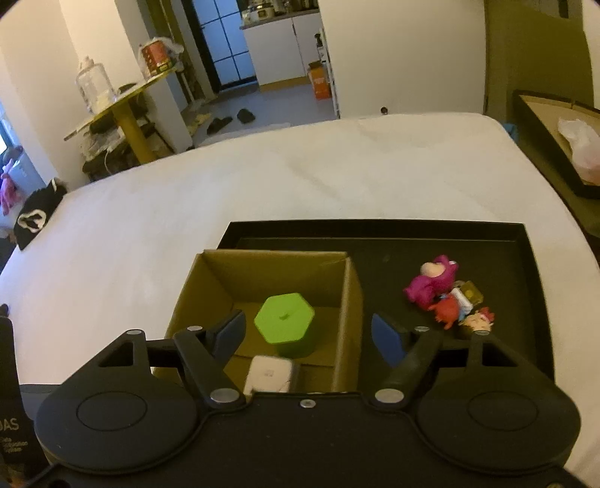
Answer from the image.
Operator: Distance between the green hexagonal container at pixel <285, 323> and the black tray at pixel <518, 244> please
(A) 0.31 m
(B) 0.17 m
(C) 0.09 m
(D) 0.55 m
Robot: A
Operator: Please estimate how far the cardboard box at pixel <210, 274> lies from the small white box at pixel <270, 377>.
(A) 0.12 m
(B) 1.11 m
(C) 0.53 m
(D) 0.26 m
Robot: A
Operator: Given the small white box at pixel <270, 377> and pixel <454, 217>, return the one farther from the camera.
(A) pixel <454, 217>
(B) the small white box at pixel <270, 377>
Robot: A
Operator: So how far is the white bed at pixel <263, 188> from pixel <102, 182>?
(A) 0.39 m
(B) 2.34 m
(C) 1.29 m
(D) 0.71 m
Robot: D
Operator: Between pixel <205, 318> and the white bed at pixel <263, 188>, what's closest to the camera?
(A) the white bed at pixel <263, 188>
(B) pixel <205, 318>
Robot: B
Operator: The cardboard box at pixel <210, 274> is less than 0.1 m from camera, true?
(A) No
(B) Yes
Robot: A
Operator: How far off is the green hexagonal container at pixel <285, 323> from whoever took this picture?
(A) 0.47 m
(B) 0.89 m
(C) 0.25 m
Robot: C
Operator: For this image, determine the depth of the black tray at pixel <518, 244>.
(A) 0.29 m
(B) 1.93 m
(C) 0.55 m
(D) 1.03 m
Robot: A
